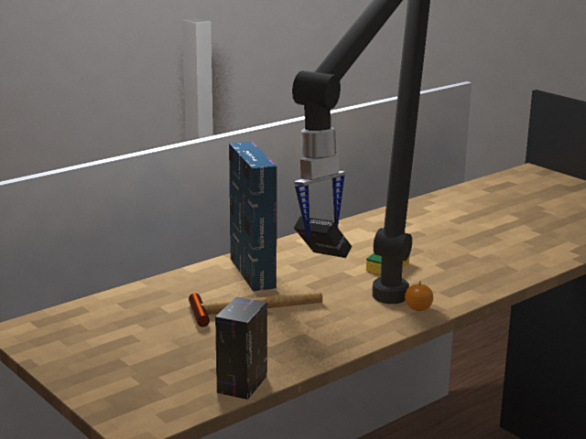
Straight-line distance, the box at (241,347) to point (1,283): 0.83 m.
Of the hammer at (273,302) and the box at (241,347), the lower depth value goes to the box.
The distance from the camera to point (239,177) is 2.28 m.
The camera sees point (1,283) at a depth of 2.40 m.
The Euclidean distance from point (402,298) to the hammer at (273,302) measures 0.28 m.
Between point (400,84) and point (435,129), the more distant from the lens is point (435,129).
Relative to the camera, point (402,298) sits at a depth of 2.22 m.
